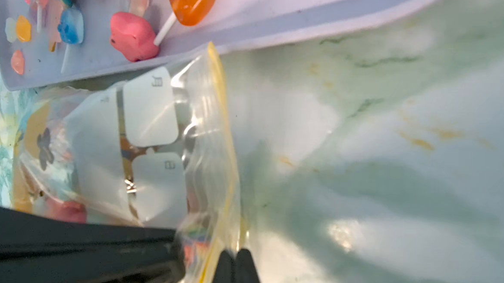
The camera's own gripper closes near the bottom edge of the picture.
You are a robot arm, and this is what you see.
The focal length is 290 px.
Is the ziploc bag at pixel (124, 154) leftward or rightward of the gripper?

Left.

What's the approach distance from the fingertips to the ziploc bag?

2.8 centimeters.

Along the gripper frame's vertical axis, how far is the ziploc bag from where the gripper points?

Up 2.1 centimeters.

